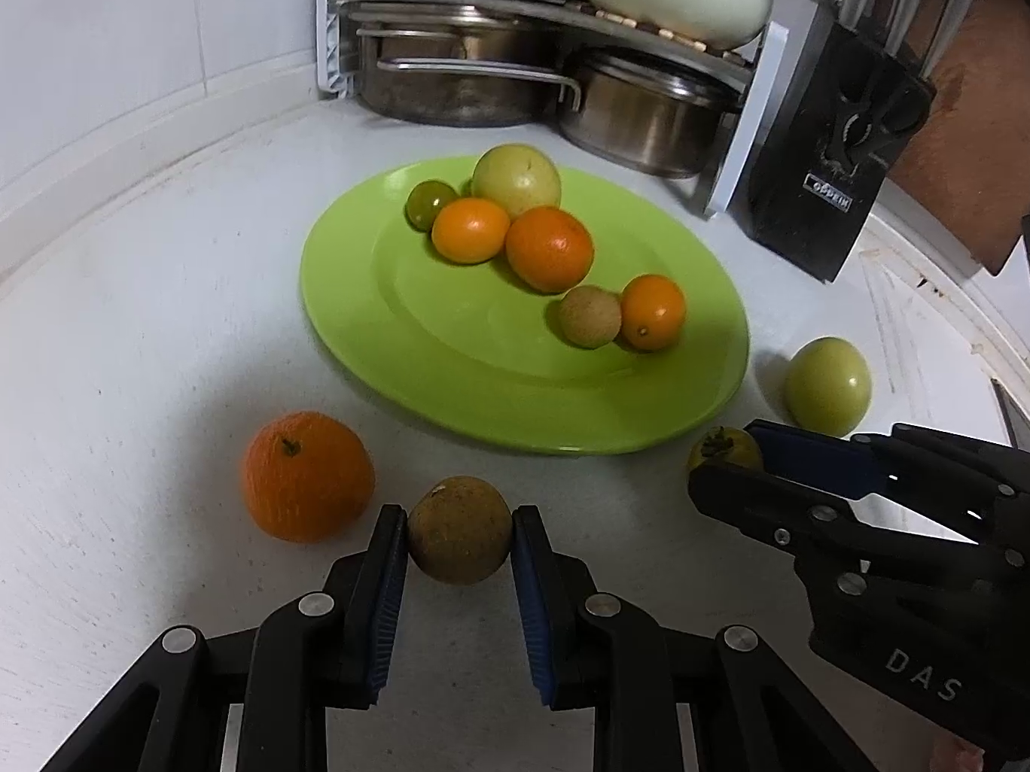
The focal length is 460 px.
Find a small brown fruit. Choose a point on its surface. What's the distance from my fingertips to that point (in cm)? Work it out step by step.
Where the fingertips would meet: at (457, 520), depth ≈ 13.1 cm
Small brown fruit: at (459, 530), depth ≈ 10.5 cm
Forward = object depth - fingertip depth = 10.5 - 13.1 = -2.6 cm
Right of the fingertips ≈ 0.1 cm
Down from the fingertips ≈ -0.4 cm
Total distance = √(forward² + right² + down²) = √((-2.6)² + 0.1² + (-0.4)²) = 2.6 cm
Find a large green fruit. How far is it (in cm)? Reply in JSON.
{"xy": [828, 386], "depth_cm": 16.0}
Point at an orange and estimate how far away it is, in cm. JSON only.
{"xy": [306, 475], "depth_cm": 11.9}
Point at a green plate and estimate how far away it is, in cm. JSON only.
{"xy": [464, 372], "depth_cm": 17.1}
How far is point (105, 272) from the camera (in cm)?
21.7
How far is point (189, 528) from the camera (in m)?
0.137
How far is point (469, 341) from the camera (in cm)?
19.0
